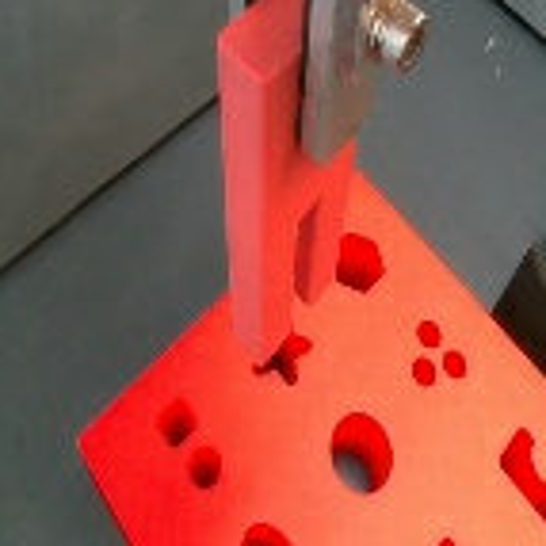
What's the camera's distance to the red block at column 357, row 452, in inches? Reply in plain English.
I'd estimate 14.8 in.

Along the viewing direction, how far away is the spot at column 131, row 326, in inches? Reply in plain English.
Roughly 16.4 in.

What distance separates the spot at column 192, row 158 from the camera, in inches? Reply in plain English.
Maybe 18.8 in.

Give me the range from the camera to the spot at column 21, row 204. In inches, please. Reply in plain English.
Roughly 16.7 in.

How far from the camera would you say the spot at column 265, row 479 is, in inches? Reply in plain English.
About 13.1 in.

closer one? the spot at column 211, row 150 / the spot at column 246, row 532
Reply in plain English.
The spot at column 246, row 532 is in front.

